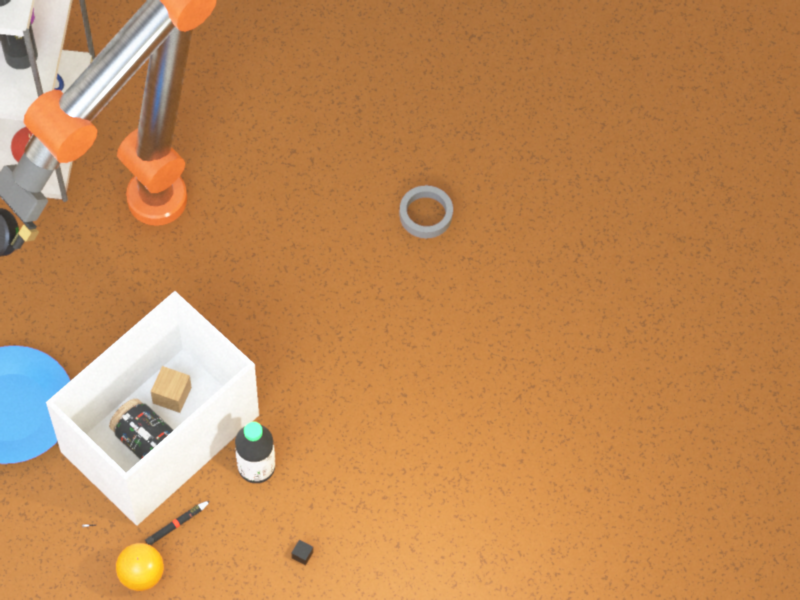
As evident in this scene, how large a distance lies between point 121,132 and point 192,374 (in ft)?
1.759

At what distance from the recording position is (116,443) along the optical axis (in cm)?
406.2

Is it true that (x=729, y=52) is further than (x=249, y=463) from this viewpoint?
Yes

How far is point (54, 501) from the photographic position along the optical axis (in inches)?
158.01

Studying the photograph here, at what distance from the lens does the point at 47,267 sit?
422.0cm

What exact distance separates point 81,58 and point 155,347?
68.9 centimetres

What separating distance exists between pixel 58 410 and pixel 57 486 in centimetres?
22.7

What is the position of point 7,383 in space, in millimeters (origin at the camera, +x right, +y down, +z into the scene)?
(-714, 152, 4109)

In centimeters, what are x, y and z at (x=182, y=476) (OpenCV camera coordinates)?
(-38.6, 31.3, 400.4)

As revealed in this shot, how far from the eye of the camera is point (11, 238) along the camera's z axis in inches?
154.06

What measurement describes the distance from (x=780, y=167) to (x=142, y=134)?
1231 mm

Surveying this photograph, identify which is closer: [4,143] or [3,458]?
[3,458]

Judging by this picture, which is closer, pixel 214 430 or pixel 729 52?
pixel 214 430

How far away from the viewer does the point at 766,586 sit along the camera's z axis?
3.969 m

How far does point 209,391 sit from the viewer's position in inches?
161.85

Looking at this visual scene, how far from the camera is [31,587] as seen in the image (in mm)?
3941

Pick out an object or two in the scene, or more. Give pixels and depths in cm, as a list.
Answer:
- bottle [255,453]: 392.6 cm

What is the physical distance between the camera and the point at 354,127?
14.332ft
